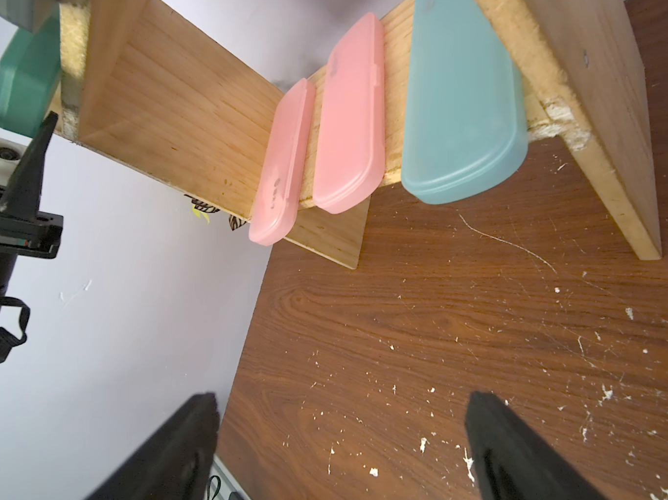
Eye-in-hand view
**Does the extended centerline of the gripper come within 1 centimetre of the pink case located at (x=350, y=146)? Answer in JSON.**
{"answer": false}

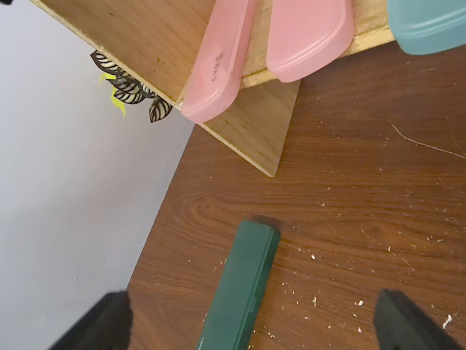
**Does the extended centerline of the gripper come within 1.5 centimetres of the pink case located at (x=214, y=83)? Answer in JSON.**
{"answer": false}

